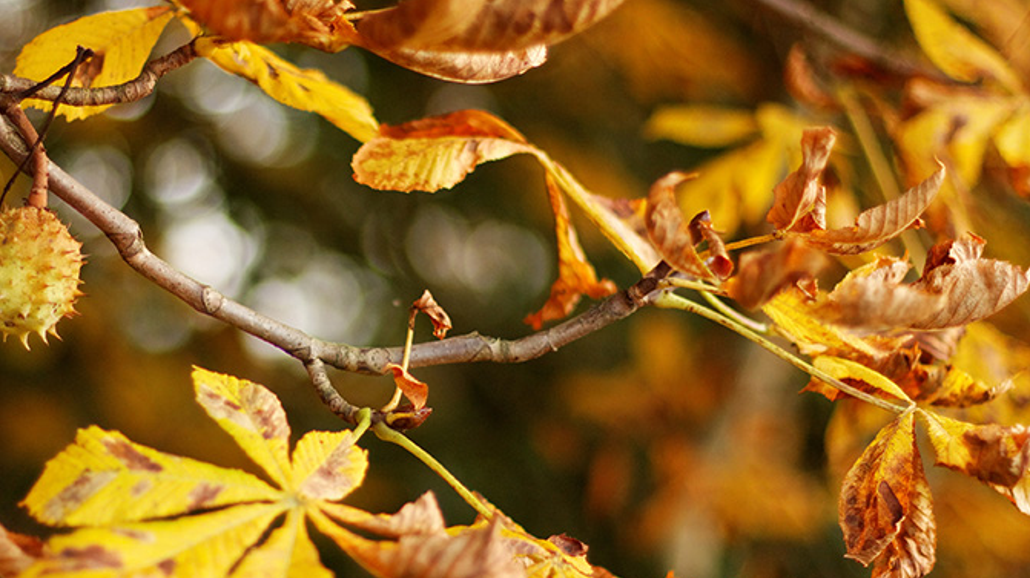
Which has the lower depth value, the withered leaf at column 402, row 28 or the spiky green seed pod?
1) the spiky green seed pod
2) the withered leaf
2
